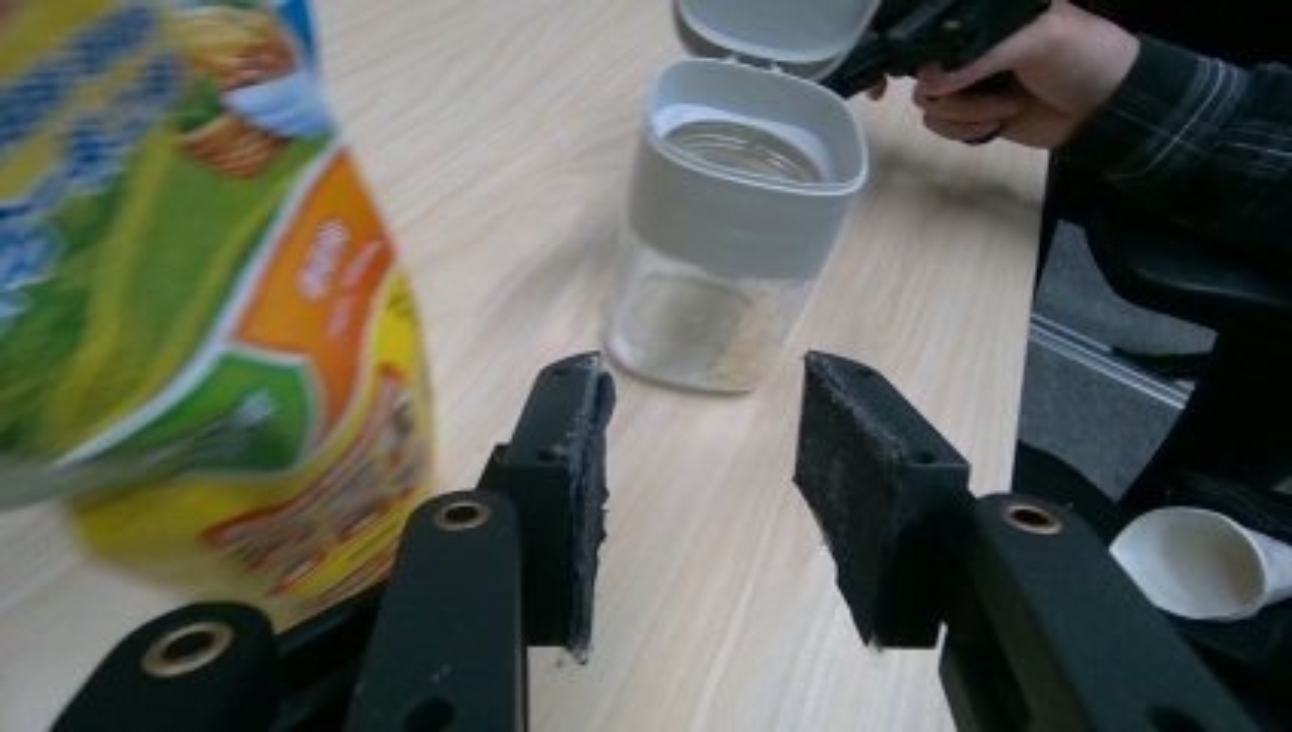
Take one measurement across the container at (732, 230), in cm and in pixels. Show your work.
Actual size ≈ 6.8 cm
Opposite edges: (635, 170), (851, 209)
Size in pixels = √((851 - 635)² + (209 - 170)²) = 219 px
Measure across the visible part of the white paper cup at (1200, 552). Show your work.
Actual size ≈ 5.3 cm
Opposite edges: (1200, 510), (1200, 620)
Size in pixels = 620 - 510 = 110 px
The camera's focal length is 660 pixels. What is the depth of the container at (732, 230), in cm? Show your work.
Depth = focal length × actual size / size in pixels = 660 × 6.8 / 219 = 20.5 cm
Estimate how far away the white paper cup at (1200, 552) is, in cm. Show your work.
Depth = focal length × actual size / size in pixels = 660 × 5.3 / 110 = 31.8 cm
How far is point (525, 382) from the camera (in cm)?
25.9
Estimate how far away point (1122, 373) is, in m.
1.295
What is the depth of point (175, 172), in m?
0.092
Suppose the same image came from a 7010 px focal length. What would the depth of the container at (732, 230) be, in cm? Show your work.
Depth = focal length × actual size / size in pixels = 7010 × 6.8 / 219 = 217.7 cm
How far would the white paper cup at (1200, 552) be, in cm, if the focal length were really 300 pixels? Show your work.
Depth = focal length × actual size / size in pixels = 300 × 5.3 / 110 = 14.5 cm
